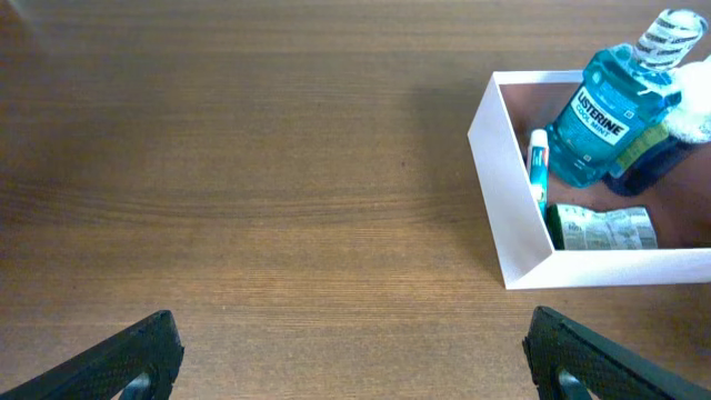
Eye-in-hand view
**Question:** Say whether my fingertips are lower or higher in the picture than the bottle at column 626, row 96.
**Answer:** lower

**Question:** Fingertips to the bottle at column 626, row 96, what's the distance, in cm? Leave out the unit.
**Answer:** 32.4

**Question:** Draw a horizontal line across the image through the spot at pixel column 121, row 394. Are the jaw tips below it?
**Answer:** no

